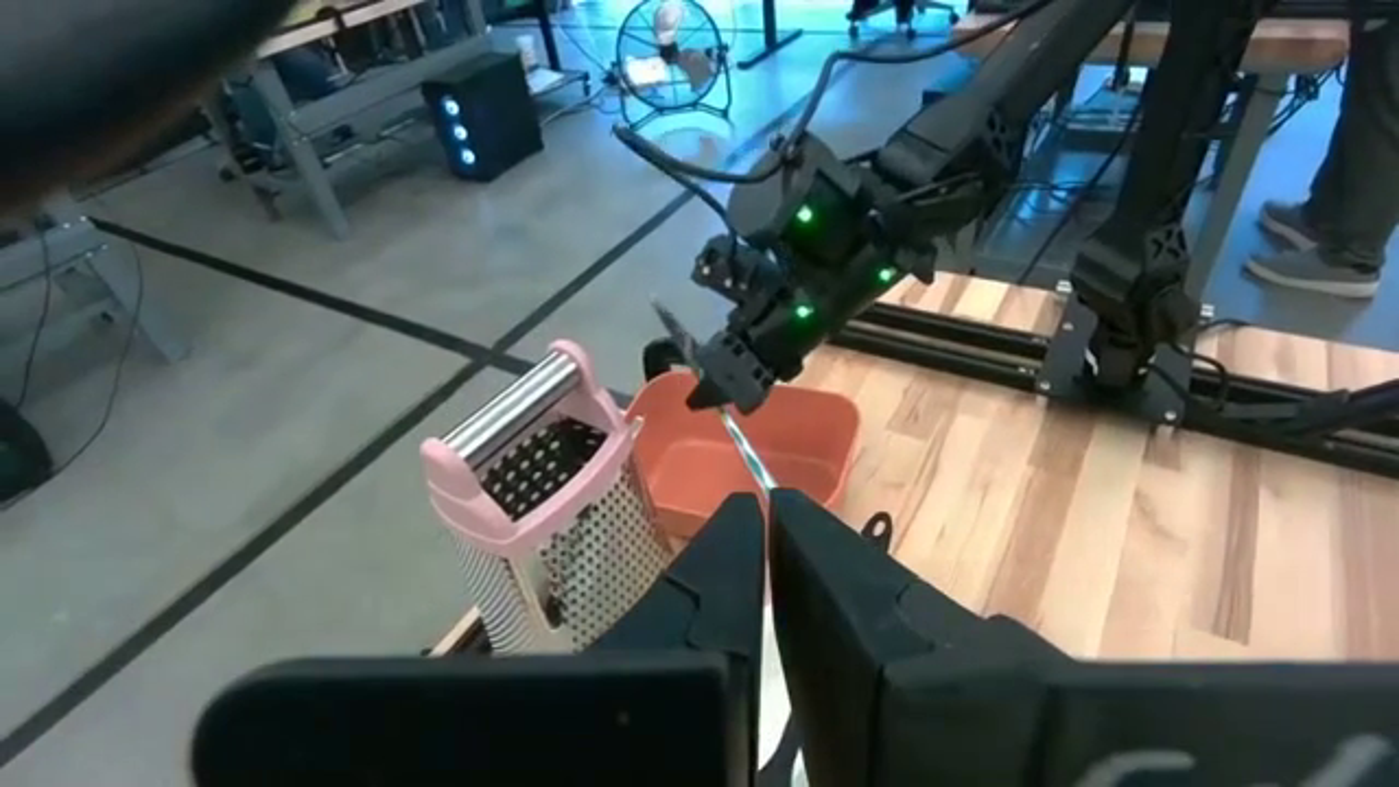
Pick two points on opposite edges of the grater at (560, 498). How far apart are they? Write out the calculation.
Real span ≈ 11.4 cm
Edge pixels: (455, 543), (634, 468)
Apparent span = √((634 - 455)² + (543 - 468)²) = 194 px
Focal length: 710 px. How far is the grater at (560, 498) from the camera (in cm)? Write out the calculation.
Distance = focal length · real span / apparent span = 710 · 11.4 / 194 = 41.7 cm
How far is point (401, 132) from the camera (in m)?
3.744
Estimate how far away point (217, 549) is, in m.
1.866
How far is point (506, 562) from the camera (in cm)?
39.5
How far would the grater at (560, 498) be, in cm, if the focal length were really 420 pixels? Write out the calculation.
Distance = focal length · real span / apparent span = 420 · 11.4 / 194 = 24.7 cm
